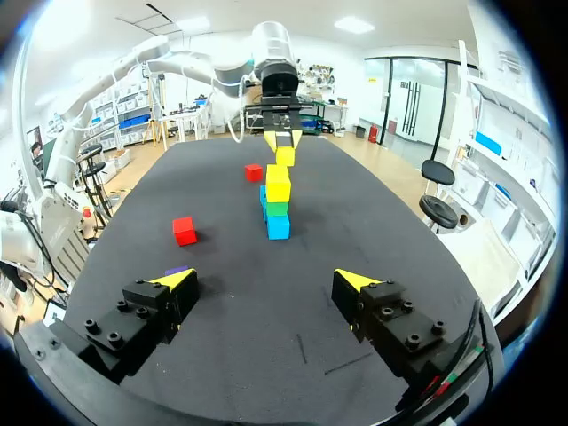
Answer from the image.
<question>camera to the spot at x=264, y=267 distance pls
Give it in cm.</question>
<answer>23.9 centimetres</answer>
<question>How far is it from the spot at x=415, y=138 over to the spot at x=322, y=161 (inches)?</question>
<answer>154.4 inches</answer>
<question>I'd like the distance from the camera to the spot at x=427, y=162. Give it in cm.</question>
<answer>88.1 centimetres</answer>
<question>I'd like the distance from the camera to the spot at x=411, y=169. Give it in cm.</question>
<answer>273.4 centimetres</answer>
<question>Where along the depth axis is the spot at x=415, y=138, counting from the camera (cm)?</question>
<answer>289.4 centimetres</answer>
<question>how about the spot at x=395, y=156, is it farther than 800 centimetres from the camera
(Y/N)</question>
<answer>N</answer>
